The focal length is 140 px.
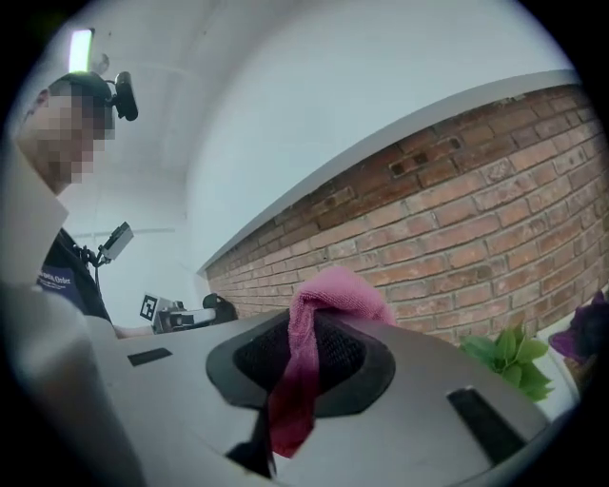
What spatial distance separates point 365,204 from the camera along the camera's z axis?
1.429ft

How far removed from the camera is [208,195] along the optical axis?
993mm

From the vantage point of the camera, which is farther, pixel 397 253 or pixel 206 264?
pixel 206 264

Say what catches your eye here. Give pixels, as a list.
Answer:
- cloth (324,300)

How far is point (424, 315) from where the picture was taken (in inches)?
13.04

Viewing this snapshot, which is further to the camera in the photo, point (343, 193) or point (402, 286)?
point (343, 193)

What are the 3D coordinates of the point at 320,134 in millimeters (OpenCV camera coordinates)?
(44, -307, 351)

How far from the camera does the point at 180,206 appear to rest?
1823mm

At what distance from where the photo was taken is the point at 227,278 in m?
1.24

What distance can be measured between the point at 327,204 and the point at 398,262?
1.027ft

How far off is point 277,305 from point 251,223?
48.3cm

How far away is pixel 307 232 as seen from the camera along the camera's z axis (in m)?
0.59

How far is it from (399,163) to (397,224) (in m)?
0.19

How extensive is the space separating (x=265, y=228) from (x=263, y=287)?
1.209 feet

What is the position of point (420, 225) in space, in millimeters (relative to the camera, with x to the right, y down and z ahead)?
(325, -46, 339)

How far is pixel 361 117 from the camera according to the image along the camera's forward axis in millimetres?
274

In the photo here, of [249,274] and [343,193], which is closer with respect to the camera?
[343,193]

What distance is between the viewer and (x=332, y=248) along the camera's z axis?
52.8 centimetres
